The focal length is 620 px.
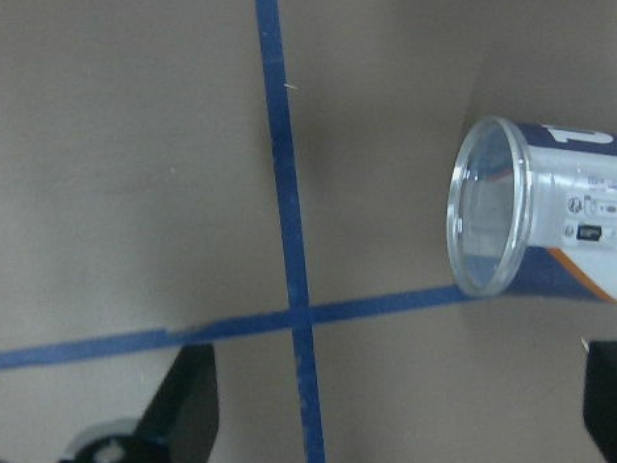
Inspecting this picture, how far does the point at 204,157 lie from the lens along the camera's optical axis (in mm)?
284

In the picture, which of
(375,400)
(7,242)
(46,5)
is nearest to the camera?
(46,5)

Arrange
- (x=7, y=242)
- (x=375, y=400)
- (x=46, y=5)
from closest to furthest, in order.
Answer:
(x=46, y=5) < (x=7, y=242) < (x=375, y=400)

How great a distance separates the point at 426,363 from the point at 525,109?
137 millimetres

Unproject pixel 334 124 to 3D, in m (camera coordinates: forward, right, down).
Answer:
(0.285, 0.012, -0.050)

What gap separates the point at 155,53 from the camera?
0.894ft

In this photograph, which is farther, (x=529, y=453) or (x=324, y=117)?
(x=529, y=453)

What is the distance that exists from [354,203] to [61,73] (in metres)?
0.14

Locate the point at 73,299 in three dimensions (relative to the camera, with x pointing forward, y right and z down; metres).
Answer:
(0.294, -0.108, 0.031)

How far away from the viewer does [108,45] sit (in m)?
0.27

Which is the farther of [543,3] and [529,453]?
[529,453]

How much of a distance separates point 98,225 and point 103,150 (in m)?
0.03

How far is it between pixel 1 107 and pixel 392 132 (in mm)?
172

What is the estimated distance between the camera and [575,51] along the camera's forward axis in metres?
0.29

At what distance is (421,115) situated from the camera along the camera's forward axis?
288 mm

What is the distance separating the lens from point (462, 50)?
0.28 metres

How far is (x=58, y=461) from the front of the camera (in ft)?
0.99

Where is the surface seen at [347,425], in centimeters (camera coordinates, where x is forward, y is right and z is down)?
(32.0, 2.1, 10.0)

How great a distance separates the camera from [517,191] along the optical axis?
227mm

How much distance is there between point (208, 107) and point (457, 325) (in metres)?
0.16

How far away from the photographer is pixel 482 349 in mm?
317

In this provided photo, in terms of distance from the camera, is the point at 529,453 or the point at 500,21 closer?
the point at 500,21

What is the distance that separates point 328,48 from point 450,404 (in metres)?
0.19
